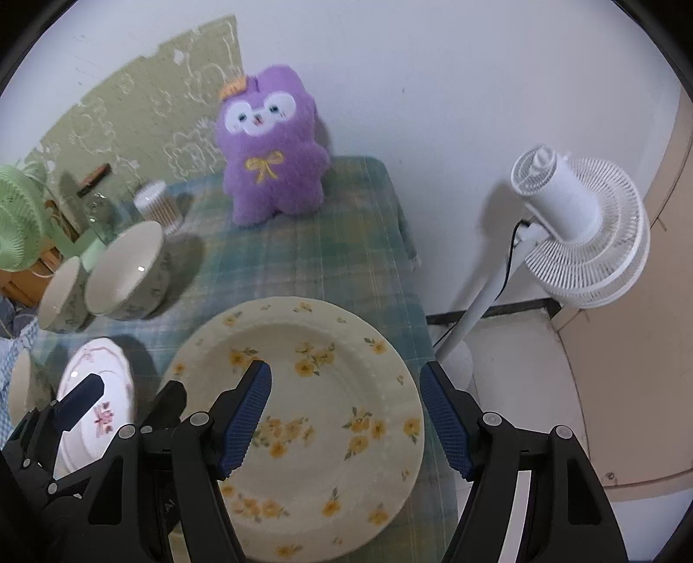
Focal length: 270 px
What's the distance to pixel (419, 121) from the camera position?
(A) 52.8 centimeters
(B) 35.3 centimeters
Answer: (B)
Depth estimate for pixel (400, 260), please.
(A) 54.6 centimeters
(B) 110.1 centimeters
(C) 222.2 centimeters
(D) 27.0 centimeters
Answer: (D)
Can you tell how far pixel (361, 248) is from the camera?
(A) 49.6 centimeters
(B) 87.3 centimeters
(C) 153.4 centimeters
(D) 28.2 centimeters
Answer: (D)
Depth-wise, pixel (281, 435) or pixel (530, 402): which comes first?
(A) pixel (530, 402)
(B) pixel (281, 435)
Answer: (B)
